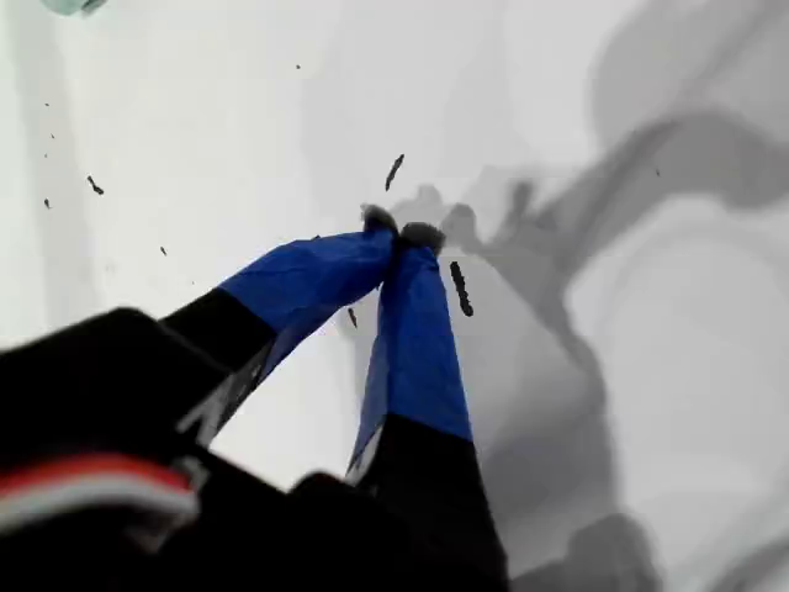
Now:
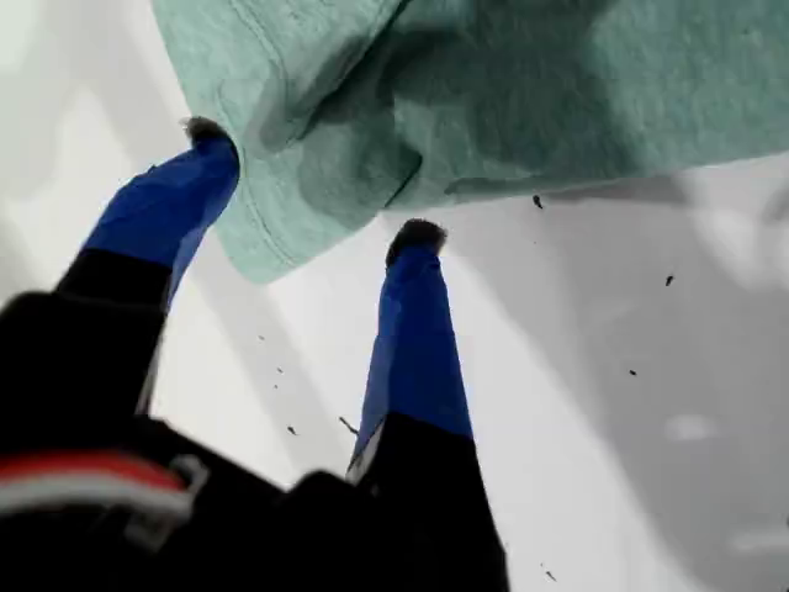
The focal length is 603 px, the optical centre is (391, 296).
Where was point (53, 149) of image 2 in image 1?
out of view
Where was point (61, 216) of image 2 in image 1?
out of view
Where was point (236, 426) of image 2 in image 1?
out of view
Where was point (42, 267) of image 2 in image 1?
out of view
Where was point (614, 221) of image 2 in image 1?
out of view
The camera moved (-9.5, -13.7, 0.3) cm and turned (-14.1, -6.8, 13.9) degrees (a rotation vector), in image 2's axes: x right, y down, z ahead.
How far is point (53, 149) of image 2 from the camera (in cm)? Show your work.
In image 1: out of view, so can't triangulate
Depth ~ 28.2 cm
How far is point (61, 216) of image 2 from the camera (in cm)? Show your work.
In image 1: out of view, so can't triangulate
Depth ~ 30.3 cm
